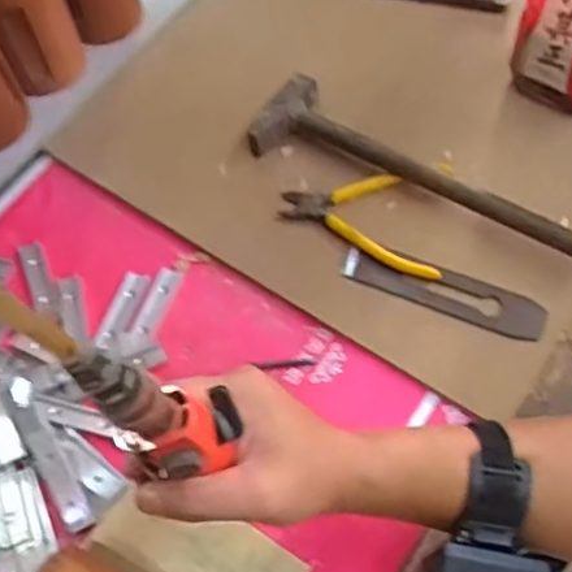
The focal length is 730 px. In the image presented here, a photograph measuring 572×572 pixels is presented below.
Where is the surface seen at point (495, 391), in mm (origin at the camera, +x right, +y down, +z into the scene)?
(159, 81, 539)

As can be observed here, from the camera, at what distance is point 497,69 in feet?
2.187

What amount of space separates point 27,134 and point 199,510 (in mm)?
450

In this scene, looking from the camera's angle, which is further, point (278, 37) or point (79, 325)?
point (278, 37)

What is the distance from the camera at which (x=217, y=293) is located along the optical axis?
2.011 ft

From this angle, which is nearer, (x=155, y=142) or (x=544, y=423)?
(x=544, y=423)

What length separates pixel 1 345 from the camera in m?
0.583

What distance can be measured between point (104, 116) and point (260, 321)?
24.6 cm

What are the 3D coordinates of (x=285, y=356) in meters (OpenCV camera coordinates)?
(0.000, 0.057, 0.583)

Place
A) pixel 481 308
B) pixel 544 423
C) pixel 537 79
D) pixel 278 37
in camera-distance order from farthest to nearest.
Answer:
pixel 278 37 → pixel 537 79 → pixel 481 308 → pixel 544 423

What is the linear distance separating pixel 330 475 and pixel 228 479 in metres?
0.063

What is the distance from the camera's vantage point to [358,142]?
2.087 feet

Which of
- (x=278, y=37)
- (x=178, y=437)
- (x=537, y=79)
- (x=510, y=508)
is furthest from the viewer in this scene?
(x=278, y=37)

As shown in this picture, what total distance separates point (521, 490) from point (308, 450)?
0.126m

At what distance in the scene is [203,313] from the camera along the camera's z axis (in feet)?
1.992

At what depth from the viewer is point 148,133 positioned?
2.221 feet

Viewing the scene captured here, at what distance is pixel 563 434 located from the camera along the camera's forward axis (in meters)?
0.439

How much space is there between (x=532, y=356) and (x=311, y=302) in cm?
18.2

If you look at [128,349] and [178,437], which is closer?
[178,437]

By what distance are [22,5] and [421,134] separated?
1.132 ft

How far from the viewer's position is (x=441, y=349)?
56.3 centimetres

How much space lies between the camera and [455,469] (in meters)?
0.416

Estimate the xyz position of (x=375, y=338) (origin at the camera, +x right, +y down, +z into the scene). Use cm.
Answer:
(7.2, 4.3, 58.3)
